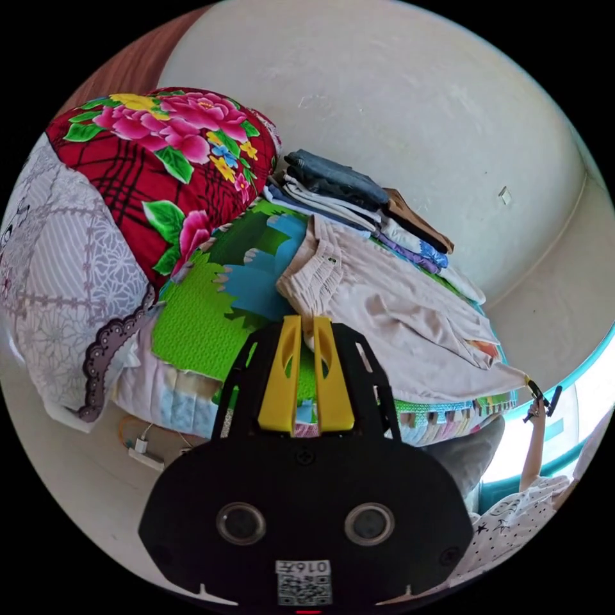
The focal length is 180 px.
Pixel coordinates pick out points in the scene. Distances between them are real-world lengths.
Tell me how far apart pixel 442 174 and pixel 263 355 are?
1243 millimetres

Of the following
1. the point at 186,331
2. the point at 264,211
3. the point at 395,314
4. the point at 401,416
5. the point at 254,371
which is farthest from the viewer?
the point at 264,211

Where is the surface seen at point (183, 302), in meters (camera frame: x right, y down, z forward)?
(-0.172, -0.015, 0.215)

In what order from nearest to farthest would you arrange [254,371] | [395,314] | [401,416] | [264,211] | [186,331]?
[254,371] → [186,331] → [401,416] → [395,314] → [264,211]

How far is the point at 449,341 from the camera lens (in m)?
0.397

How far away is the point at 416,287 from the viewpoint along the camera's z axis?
1.692 ft

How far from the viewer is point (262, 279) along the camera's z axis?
0.298 metres

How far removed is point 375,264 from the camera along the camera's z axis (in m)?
0.486

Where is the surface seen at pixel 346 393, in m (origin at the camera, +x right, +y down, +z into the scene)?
(0.016, 0.034, 0.071)

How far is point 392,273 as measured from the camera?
0.496 metres

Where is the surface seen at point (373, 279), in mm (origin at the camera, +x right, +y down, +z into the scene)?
(160, -83, 427)

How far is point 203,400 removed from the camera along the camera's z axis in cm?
18.5

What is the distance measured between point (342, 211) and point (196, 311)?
541 millimetres

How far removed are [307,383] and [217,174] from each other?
397mm

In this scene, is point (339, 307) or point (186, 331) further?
point (339, 307)

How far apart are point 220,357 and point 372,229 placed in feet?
2.027

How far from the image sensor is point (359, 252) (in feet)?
1.606

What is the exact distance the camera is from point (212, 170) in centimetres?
24.6

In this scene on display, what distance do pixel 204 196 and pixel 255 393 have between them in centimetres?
29.8

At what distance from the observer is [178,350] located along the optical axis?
18.5 centimetres

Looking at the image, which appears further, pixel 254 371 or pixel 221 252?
pixel 221 252

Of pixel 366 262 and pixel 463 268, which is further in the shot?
pixel 463 268

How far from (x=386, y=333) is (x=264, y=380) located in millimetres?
327
